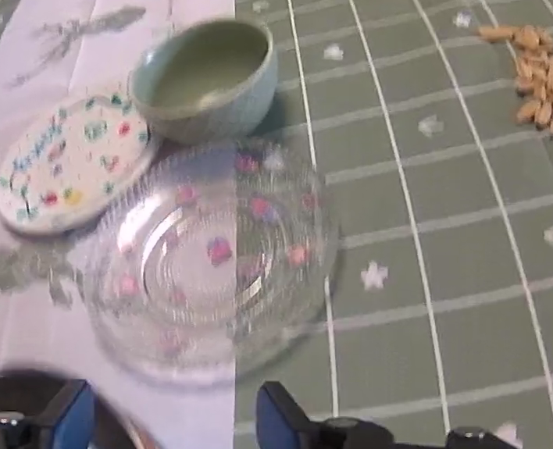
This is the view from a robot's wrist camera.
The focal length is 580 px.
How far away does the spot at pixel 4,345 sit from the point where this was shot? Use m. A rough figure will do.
0.34 metres
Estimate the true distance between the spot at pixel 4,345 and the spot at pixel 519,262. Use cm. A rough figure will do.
31 centimetres
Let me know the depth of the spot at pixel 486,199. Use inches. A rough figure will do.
12 inches
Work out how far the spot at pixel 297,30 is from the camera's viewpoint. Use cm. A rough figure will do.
45 centimetres
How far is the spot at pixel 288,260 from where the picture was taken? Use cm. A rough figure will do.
32 centimetres
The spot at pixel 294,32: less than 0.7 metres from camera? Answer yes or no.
Yes
